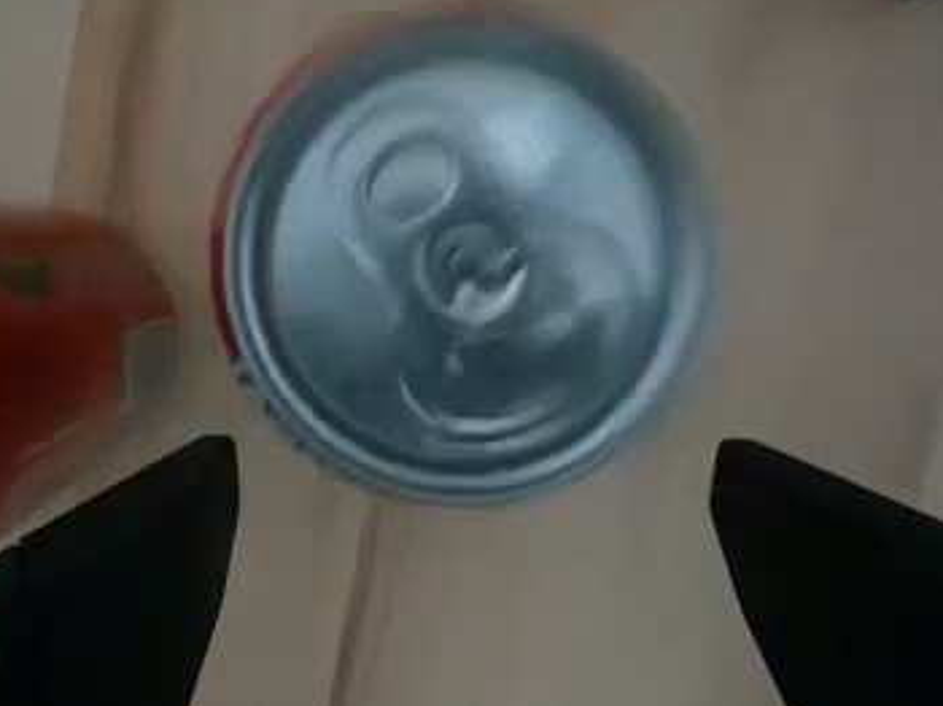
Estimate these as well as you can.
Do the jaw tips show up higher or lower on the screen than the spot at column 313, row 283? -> lower
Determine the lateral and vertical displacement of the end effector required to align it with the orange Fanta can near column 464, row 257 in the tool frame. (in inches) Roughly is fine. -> left 0 inches and up 1 inch
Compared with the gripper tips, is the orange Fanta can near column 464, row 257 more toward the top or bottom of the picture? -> top
